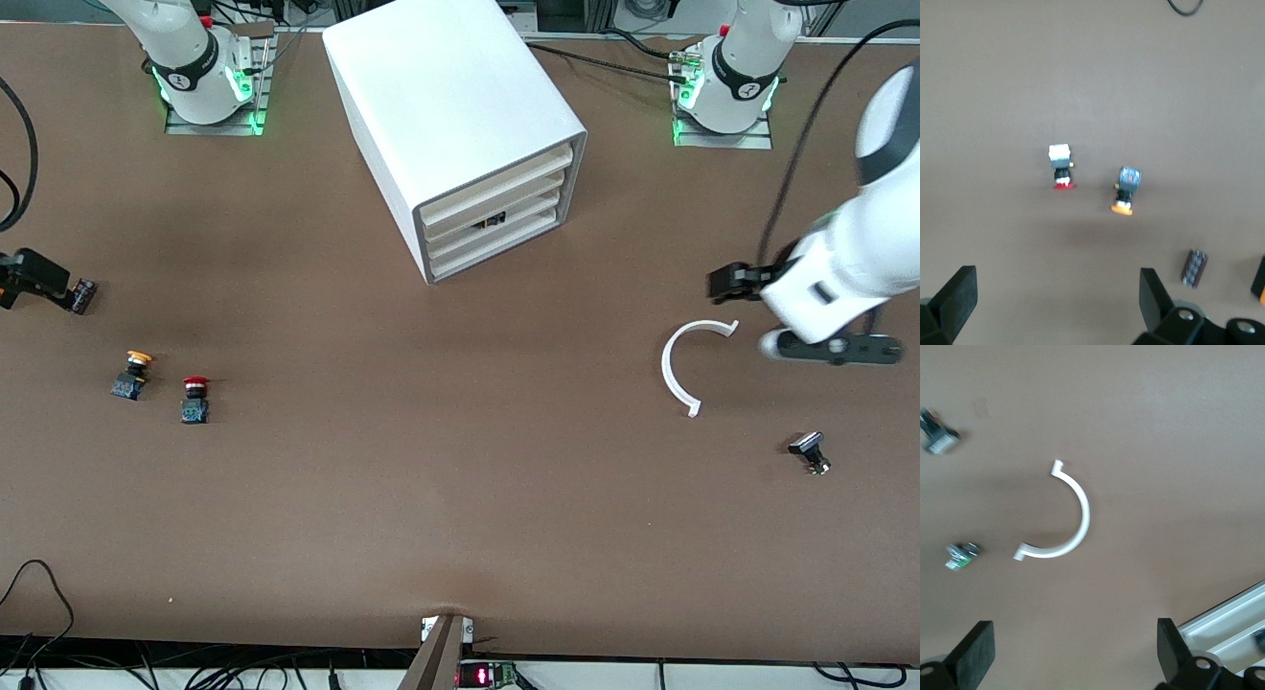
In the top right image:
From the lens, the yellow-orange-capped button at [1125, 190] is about 19.2 inches away.
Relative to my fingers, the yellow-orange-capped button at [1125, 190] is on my right.
